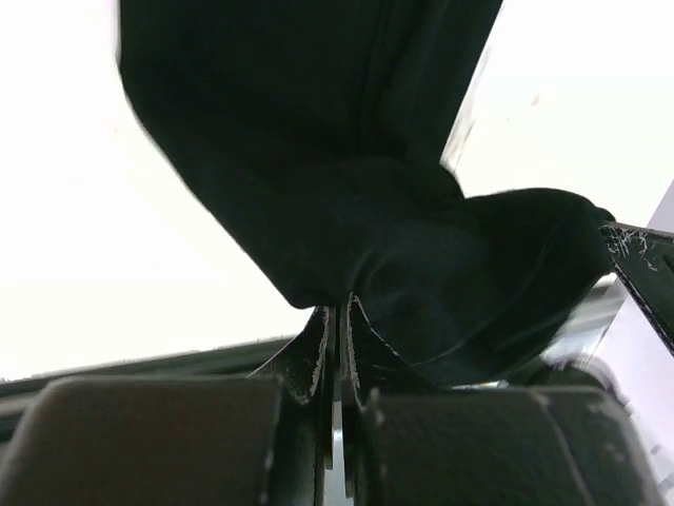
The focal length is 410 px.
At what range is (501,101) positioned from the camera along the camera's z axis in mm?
352

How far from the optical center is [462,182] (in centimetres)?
37.7

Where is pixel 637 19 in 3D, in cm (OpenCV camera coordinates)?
(27.7, -22.1, 38.4)

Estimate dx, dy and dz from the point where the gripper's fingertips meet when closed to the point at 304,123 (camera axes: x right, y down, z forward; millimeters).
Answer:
(-23, -102, 115)

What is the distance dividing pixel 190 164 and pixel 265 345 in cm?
17.7

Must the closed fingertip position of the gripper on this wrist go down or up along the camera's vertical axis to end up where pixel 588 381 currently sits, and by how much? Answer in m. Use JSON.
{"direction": "down", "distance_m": 0.126}

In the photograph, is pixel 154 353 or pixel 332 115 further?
pixel 154 353

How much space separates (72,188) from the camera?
229 millimetres

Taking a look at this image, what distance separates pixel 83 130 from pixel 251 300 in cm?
16.3

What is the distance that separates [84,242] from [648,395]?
32.72 inches

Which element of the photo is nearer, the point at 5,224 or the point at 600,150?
the point at 5,224

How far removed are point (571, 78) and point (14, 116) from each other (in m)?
0.43

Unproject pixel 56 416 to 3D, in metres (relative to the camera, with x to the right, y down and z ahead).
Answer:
(-0.023, 0.013, 0.032)

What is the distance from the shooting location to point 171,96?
22.6 centimetres

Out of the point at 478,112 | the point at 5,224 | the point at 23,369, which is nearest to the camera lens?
the point at 5,224

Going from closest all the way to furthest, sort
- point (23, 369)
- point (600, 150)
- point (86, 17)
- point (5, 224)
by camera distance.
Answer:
point (86, 17) < point (5, 224) < point (23, 369) < point (600, 150)

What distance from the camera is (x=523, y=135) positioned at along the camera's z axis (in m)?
0.39

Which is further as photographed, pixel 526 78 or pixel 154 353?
pixel 526 78

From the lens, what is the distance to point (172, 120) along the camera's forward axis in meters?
0.23

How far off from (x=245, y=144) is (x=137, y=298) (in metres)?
0.13

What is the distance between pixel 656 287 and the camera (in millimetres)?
214

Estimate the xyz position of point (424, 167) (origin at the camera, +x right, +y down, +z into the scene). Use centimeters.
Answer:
(6.2, -6.6, 31.4)

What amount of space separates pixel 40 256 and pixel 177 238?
76mm

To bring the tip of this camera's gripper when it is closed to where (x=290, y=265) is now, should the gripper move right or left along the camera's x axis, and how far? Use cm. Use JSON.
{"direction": "left", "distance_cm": 2.4}

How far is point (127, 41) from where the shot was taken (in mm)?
207

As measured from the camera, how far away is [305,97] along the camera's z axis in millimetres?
258

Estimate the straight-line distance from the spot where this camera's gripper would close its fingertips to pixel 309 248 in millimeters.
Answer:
62
